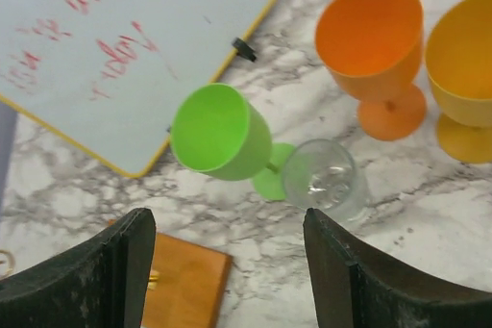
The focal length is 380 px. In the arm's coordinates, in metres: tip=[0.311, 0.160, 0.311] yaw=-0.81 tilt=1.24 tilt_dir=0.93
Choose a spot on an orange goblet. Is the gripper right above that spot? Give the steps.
Orange goblet: pixel (370, 28)
Going straight down, the gripper lands at: (366, 268)
Offset right in the image ≈ 0.051 m
Offset up in the image ≈ 0.192 m
Image right, in the arm's axes = (cos(yaw), sin(yaw)) = (cos(-0.81), sin(-0.81)) = (0.689, -0.724)
Image up, in the arm's axes = (-sin(yaw), cos(yaw)) = (0.724, 0.689)
Move = offset right * image right + offset up * image up = 0.051 * (0.689, -0.724) + 0.192 * (0.724, 0.689) = (0.174, 0.095) m
Target = tip + move = (0.311, 0.160) + (0.174, 0.095) = (0.485, 0.255) m
Distance to move = sqrt(0.174^2 + 0.095^2) = 0.198 m
Lined up (within 0.02 m)? 0.198 >= 0.02, so no
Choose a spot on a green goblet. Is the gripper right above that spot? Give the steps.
Green goblet: pixel (221, 138)
Going straight down, the gripper lands at: (366, 268)
Offset right in the image ≈ -0.105 m
Offset up in the image ≈ 0.125 m
Image right, in the arm's axes = (cos(yaw), sin(yaw)) = (cos(-0.81), sin(-0.81)) = (0.689, -0.724)
Image up, in the arm's axes = (-sin(yaw), cos(yaw)) = (0.724, 0.689)
Move = offset right * image right + offset up * image up = -0.105 * (0.689, -0.724) + 0.125 * (0.724, 0.689) = (0.018, 0.162) m
Target = tip + move = (0.311, 0.160) + (0.018, 0.162) = (0.329, 0.322) m
Distance to move = sqrt(0.018^2 + 0.162^2) = 0.163 m
Lined up (within 0.02 m)? 0.163 >= 0.02, so no
